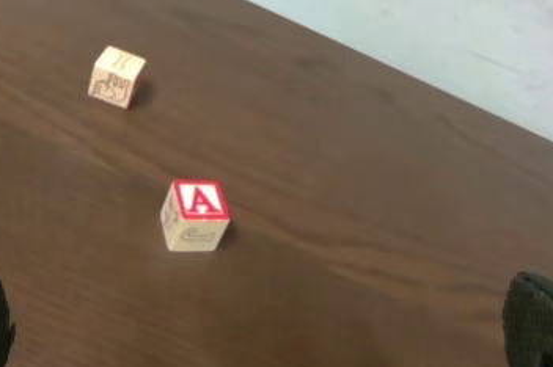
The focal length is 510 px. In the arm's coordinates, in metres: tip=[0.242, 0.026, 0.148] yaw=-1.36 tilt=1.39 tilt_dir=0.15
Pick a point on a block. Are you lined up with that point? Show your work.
Block: pixel (195, 215)
Going straight down, the gripper lands: below the picture
Error right in the picture ≈ 0.011 m
Error up in the picture ≈ 0.146 m
Picture right, in the arm's axes = (cos(yaw), sin(yaw)) = (cos(-1.36), sin(-1.36)) = (0.209, -0.978)
Picture up, in the arm's axes = (-sin(yaw), cos(yaw)) = (0.978, 0.209)
Move = error right · picture right + error up · picture up = 0.011 · (0.209, -0.978) + 0.146 · (0.978, 0.209) = (0.145, 0.020) m
New position = tip + move = (0.242, 0.026) + (0.145, 0.020) = (0.387, 0.046) m
Length of the move = √(0.145² + 0.020²) = 0.146 m
Lined up (within 0.02 m)? 0.146 ≥ 0.02, so no
